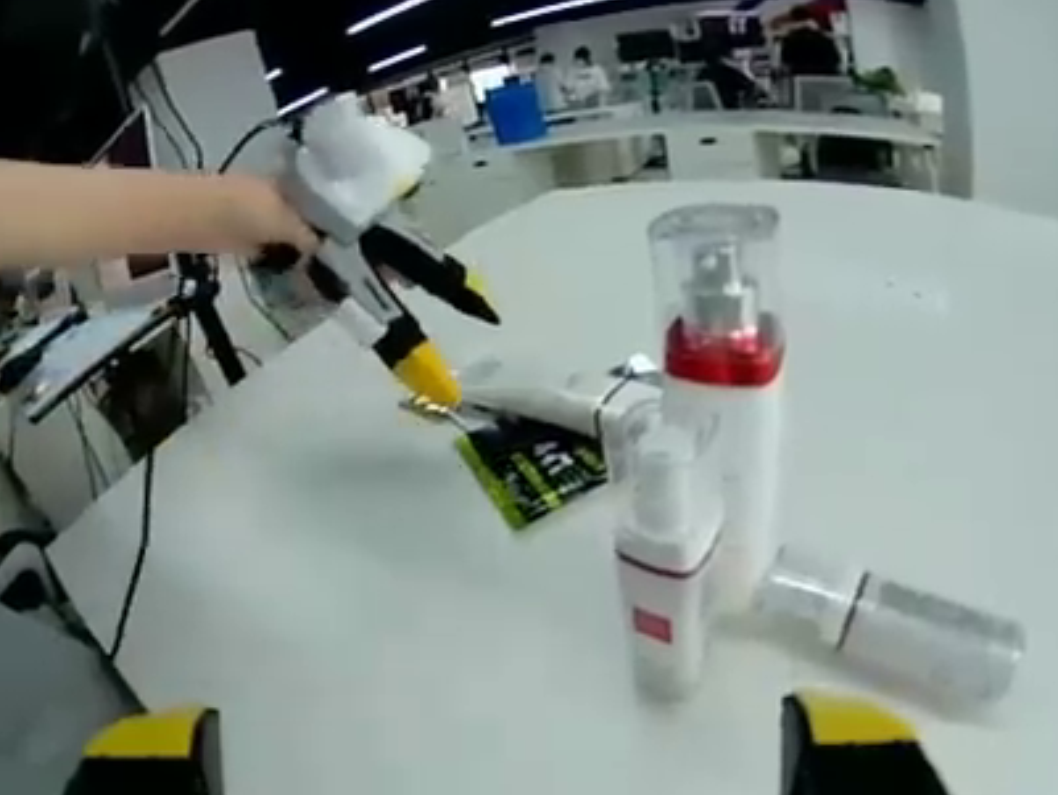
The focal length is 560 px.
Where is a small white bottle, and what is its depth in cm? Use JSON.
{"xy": [671, 497], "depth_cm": 14.6}
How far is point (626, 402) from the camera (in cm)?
32.1
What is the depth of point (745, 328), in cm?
15.3
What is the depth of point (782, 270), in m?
0.510
